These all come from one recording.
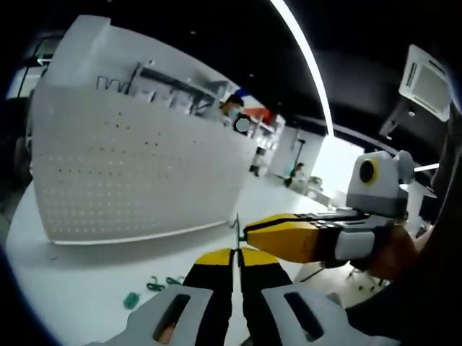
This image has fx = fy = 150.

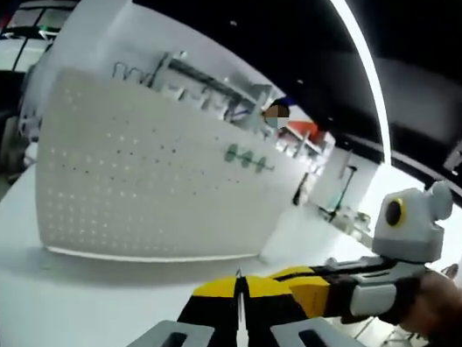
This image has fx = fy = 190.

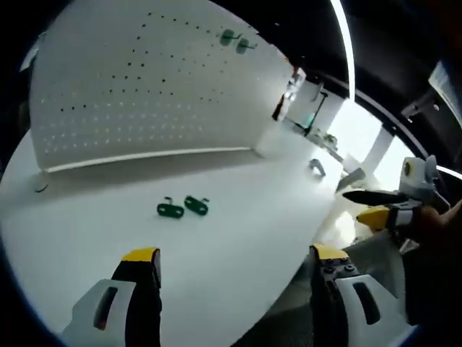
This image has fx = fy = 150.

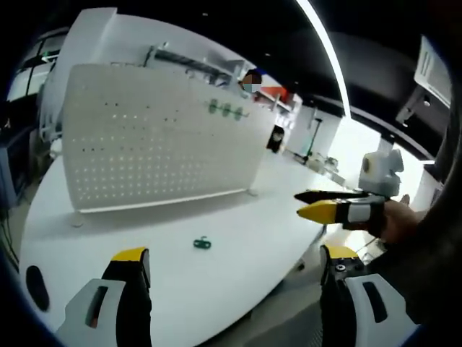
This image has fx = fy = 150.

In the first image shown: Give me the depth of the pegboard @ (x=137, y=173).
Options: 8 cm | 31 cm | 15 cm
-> 31 cm
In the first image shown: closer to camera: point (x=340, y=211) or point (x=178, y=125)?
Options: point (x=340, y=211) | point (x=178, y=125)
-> point (x=340, y=211)
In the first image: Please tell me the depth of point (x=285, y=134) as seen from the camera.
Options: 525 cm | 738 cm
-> 525 cm
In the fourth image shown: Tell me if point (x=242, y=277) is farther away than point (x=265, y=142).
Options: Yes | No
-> No
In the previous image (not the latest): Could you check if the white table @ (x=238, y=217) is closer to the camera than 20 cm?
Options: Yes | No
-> No
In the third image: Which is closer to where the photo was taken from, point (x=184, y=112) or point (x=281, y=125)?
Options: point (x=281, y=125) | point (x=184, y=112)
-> point (x=184, y=112)
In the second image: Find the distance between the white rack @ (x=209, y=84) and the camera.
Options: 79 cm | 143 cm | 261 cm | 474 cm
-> 261 cm
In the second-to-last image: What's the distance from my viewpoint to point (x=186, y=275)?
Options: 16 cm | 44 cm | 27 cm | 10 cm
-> 16 cm
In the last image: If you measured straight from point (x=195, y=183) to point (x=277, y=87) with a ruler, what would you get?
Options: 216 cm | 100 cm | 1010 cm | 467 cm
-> 467 cm
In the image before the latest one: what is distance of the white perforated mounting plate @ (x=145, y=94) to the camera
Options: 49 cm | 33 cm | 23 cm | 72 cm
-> 23 cm
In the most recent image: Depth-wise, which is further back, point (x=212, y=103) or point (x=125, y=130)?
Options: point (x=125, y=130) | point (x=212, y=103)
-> point (x=212, y=103)
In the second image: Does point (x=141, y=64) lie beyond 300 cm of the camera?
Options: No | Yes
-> No
